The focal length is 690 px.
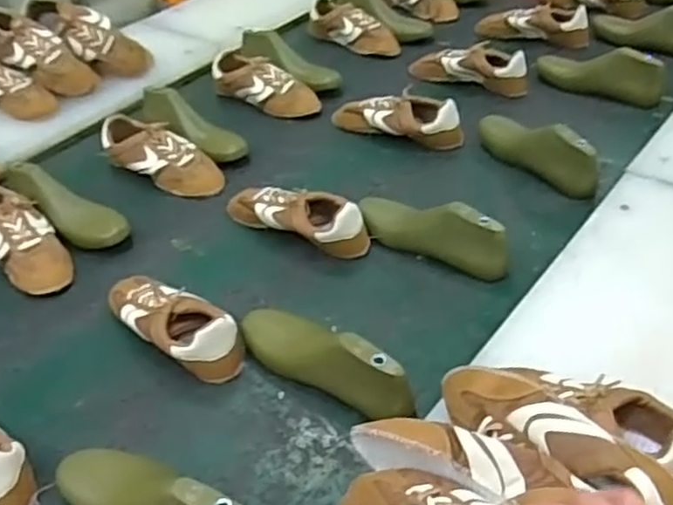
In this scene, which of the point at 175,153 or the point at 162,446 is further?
the point at 175,153

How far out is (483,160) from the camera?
3.796 feet

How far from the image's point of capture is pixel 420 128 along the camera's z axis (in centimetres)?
116.7

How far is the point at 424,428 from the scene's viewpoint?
59.1 cm

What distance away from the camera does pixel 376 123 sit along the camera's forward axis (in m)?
1.20

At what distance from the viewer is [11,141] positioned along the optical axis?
47.75 inches

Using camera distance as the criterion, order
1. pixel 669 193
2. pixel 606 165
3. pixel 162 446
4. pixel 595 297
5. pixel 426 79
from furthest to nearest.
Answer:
pixel 426 79
pixel 606 165
pixel 669 193
pixel 595 297
pixel 162 446

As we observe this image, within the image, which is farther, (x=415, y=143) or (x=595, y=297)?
(x=415, y=143)

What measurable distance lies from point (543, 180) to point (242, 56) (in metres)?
0.63

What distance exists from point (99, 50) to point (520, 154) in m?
0.81

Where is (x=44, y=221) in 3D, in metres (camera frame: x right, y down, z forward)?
(-0.422, -0.043, 1.031)

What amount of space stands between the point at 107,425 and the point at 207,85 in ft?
2.63

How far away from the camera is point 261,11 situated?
5.425ft

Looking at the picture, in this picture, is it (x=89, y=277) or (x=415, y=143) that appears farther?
(x=415, y=143)

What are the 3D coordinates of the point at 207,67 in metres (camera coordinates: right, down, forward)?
(-0.253, -0.362, 1.419)

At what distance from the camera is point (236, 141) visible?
3.910ft

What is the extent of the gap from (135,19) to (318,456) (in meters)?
1.25

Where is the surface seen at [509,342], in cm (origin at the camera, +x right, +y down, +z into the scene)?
(19.7, 10.2, 76.6)

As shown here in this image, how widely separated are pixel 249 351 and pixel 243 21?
102.0cm

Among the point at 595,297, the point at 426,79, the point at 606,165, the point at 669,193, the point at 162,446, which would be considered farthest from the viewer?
the point at 426,79

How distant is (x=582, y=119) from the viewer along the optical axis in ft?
4.31

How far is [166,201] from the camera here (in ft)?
3.69

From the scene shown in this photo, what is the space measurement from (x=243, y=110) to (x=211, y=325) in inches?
25.35
